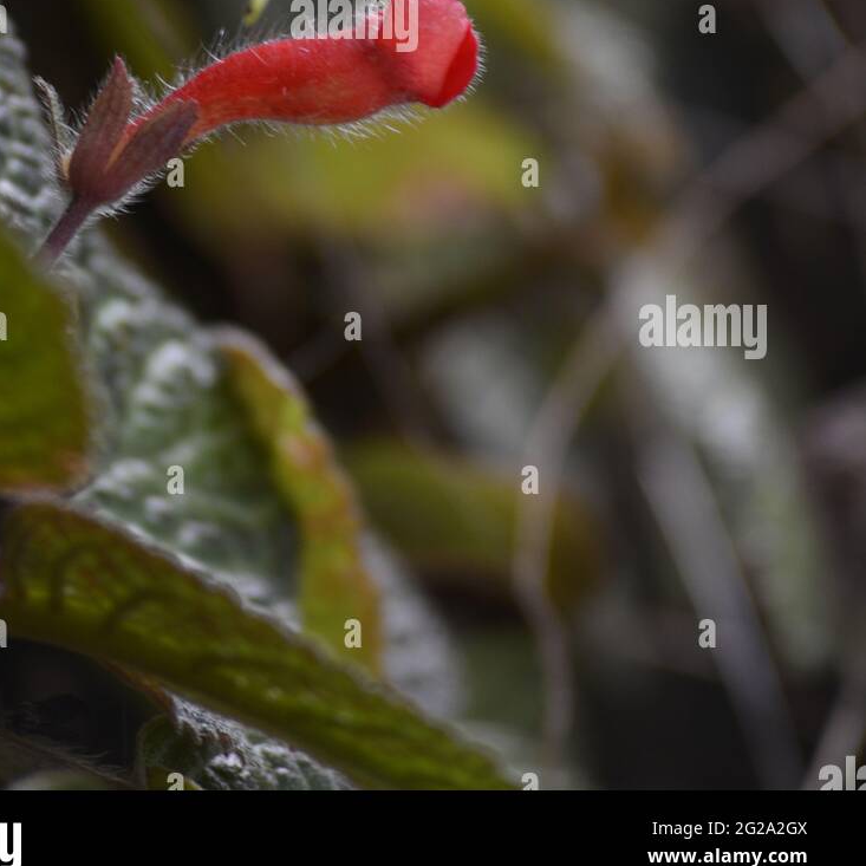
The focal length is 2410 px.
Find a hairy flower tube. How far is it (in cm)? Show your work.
Pixel: (272, 91)
Edges: (62, 169), (473, 25)
Span in pixels = √((473 - 62)² + (169 - 25)²) = 435 px
Real span ≈ 3.0 cm
Depth = focal length × real span / span in pixels = 2410 × 3.0 / 435 = 16.6 cm
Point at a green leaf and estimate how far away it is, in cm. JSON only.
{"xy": [196, 651], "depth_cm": 17.0}
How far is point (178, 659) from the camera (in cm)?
17.2
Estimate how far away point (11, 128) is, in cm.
19.5
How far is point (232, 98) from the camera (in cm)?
17.2
